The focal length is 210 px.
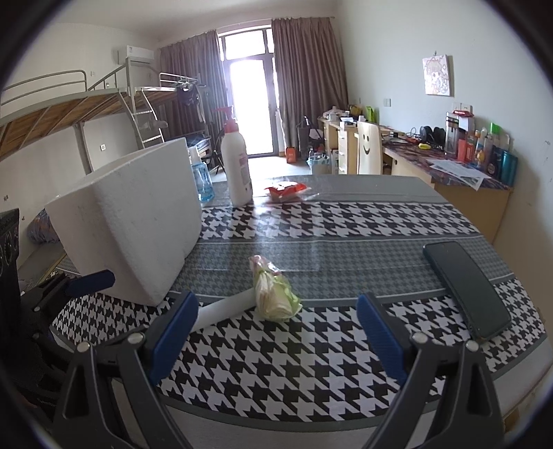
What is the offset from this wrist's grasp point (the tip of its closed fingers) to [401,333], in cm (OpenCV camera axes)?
(5.1, 0.4, -5.9)

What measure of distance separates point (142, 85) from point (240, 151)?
3.930 meters

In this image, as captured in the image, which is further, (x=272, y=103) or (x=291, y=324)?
(x=272, y=103)

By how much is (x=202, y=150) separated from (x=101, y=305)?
3442mm

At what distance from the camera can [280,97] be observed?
3.075 meters

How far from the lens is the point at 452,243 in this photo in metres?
0.237

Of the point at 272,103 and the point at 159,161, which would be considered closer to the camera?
the point at 159,161

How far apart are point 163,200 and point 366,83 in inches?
115.05

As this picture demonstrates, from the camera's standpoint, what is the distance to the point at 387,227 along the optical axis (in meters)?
0.309

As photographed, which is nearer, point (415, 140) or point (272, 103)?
point (415, 140)

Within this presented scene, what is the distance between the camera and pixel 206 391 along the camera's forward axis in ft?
0.447

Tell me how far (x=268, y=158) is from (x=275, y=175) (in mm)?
1051

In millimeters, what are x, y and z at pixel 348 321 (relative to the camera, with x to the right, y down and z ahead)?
(69, 84, 186)

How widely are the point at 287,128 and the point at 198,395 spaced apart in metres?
3.789

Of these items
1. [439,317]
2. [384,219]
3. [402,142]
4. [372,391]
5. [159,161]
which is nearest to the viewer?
[372,391]

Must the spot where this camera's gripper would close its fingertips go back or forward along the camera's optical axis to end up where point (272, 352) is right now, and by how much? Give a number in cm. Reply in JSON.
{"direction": "forward", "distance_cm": 3.9}

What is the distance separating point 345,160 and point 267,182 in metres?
1.485

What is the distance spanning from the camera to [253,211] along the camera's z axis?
39.7 centimetres

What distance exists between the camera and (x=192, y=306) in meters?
0.103

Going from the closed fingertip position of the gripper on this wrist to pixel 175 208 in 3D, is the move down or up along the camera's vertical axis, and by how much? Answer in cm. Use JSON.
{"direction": "up", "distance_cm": 7.2}

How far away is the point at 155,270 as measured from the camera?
0.696ft

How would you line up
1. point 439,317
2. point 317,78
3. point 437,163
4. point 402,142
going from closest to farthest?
point 439,317, point 437,163, point 402,142, point 317,78

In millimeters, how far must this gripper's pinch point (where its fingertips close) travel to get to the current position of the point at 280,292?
42

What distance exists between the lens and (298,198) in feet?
1.380

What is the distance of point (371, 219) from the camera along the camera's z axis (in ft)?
1.092

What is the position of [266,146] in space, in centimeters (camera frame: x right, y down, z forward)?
(-18.9, -165.1, 371.9)

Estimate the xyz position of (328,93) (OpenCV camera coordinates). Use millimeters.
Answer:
(879, -2426, 2965)
